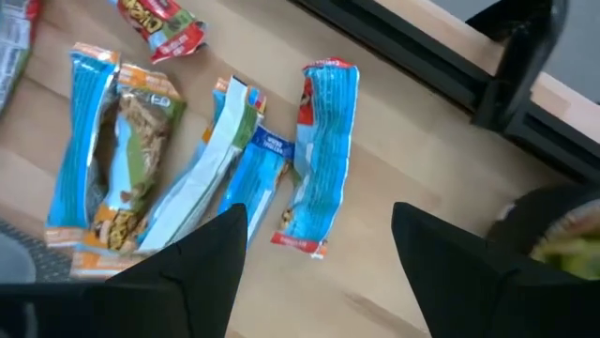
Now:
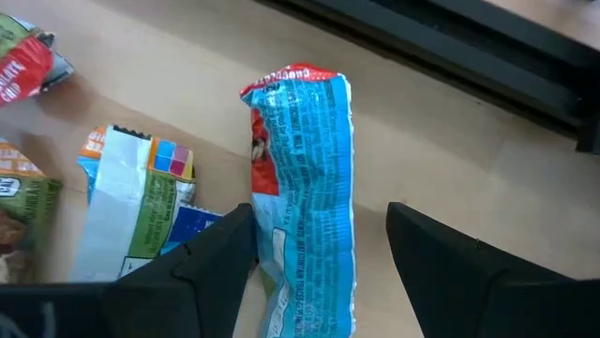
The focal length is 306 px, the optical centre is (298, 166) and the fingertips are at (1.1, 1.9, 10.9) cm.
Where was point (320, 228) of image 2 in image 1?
[333, 142]
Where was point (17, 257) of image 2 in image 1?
[165, 140]
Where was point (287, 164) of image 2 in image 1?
[320, 108]
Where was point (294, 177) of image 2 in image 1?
[323, 115]
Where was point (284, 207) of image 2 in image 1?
[315, 131]
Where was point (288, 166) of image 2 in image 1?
[321, 109]
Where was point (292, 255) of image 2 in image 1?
[315, 155]
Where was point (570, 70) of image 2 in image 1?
[476, 83]
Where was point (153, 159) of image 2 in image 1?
[247, 97]
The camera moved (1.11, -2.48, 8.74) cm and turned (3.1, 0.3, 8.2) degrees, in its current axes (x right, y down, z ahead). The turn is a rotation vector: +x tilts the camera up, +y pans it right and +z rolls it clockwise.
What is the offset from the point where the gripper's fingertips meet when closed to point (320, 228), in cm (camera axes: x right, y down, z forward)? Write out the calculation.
In image 1: (333, 142)
Lens distortion: small
With the camera's turn undone = (333, 142) rotated by (-3.1, -0.3, -8.2) degrees = (329, 154)
Disparity in y = 154 − 228 = -74 px
Pixels from centre = 154 − 166 = -12 px
Depth = (focal length × move down − pixels from centre × move ahead) / disparity = (306 × (-2.48) − (-12) × 8.74) / (-74) = (-758.88 − (-104.88)) / (-74) = -654 / (-74) = 8.8 cm
Right of the camera = (x − centre x) × depth / focal length = (320 − 298) × 8.8 / 306 = 0.6 cm
Down from the camera = (y − centre y) × depth / focal length = (228 − 166) × 8.8 / 306 = 1.8 cm
From the fingertips = (right, down, depth) − fingertips = (0.6, 1.8, 8.8) − (1.1, 1.9, 10.9) = (-0.5, -0.1, -2.1) cm
Between the fingers? yes
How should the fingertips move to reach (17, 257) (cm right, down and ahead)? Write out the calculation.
In image 1: (165, 140)
Lens distortion: small
With the camera's turn undone = (165, 140) rotated by (-3.1, -0.3, -8.2) degrees = (162, 176)
Disparity in x = 162 − 17 = 145 px
Pixels from centre = 162 − 298 = -136 px
Depth = (focal length × move right − pixels from centre × move ahead) / disparity = (306 × 1.11 − (-136) × 8.74) / 145 = (339.66 − (-1188.64)) / 145 = 1528.3 / 145 = 10.5 cm
Right of the camera ≈ -9.8 cm
Down from the camera ≈ 3.2 cm
From the fingertips = (right, down, depth) − fingertips = (-9.8, 3.2, 10.5) − (1.1, 1.9, 10.9) = (-10.9, 1.3, -0.4) cm
Between the fingers? no
